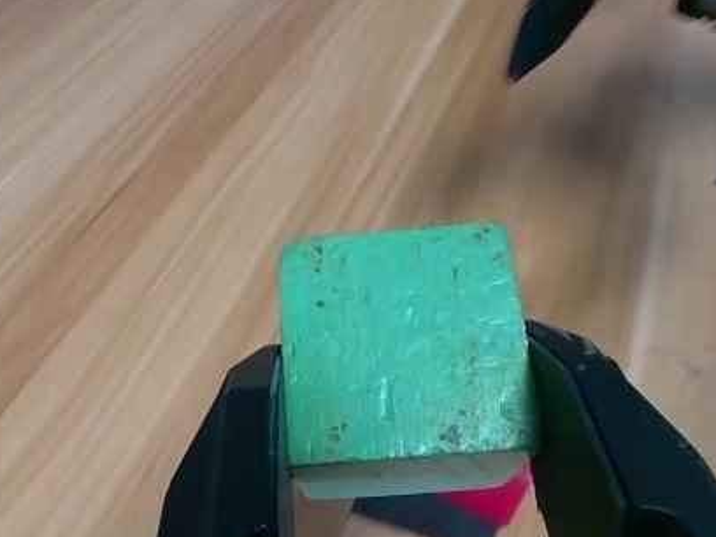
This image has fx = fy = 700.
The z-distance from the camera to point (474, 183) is 35.4 centimeters.
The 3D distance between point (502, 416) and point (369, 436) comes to 2.1 centimeters.
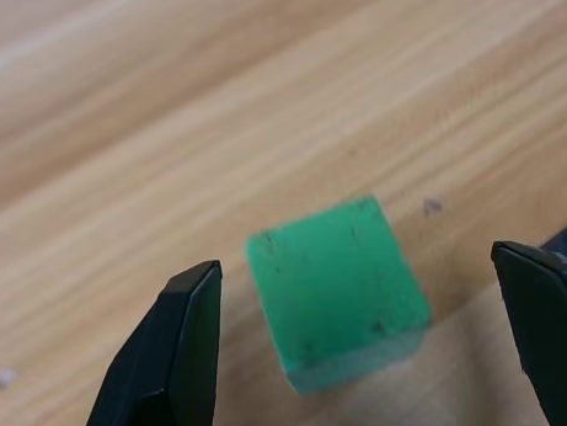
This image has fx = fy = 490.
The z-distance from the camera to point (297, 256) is 13.1 centimeters.
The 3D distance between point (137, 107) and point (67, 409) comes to 12.8 centimeters.
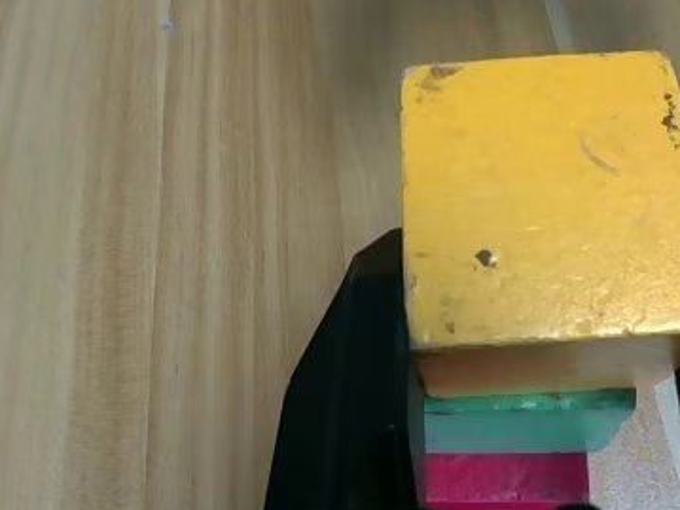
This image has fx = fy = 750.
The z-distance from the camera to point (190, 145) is 25.6 centimeters.
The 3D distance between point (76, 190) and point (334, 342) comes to 18.2 centimeters.
